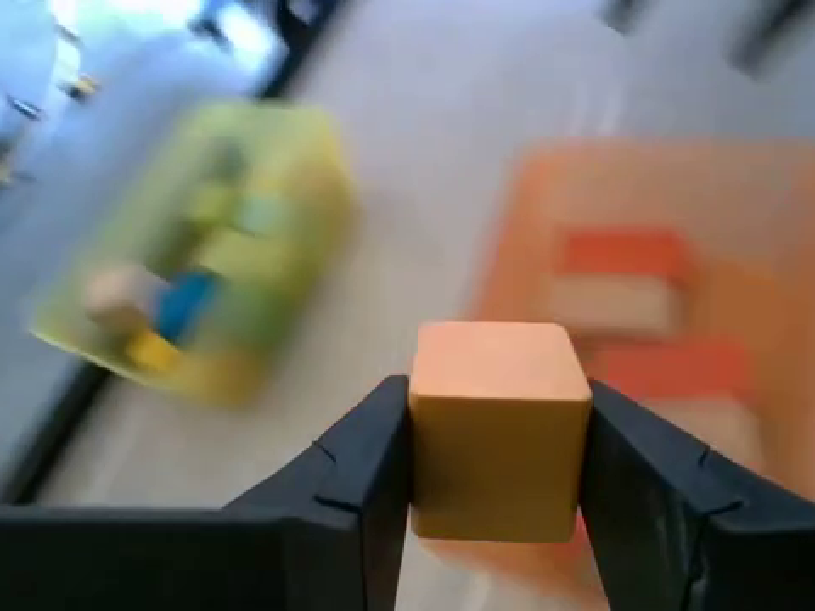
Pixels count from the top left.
[request] How wide must the gripper open to fit around the orange cube block in inches?
[reply] 1.1in
[request] Roughly how long would you say the orange cube block is in inches?
[reply] 1.6in
